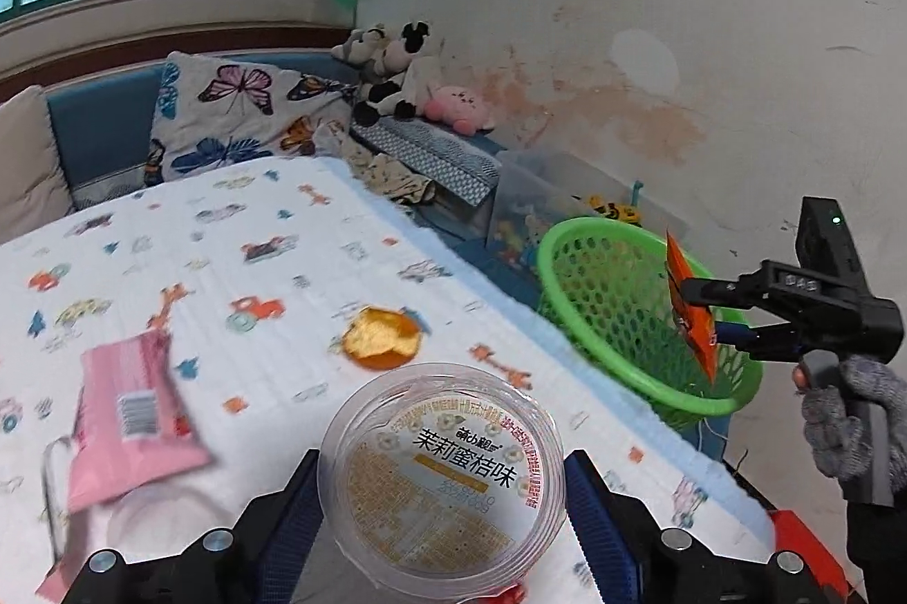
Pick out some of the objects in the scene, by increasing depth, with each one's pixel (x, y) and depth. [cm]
- pink snack bag: [133, 430]; 16.4 cm
- crumpled gold wrapper: [377, 338]; 27.2 cm
- green plastic basket: [604, 283]; 51.9 cm
- butterfly print pillow: [211, 113]; 82.7 cm
- clear plastic storage box: [538, 189]; 83.8 cm
- pink plush toy: [462, 109]; 109.0 cm
- cow plush toy: [401, 74]; 110.9 cm

